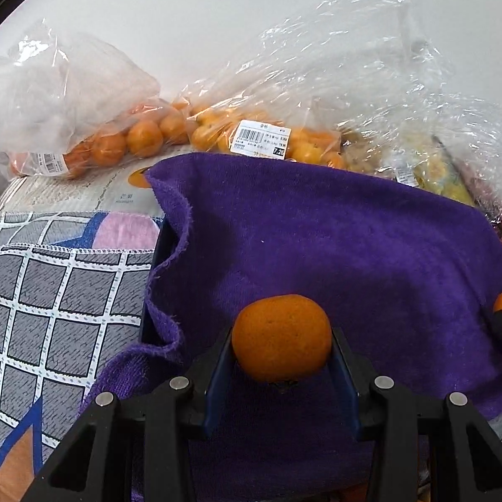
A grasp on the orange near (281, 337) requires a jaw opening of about 4cm.
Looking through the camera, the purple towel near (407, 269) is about 20cm away.
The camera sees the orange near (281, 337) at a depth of 9cm.
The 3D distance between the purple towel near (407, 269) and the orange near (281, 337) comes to 15cm.
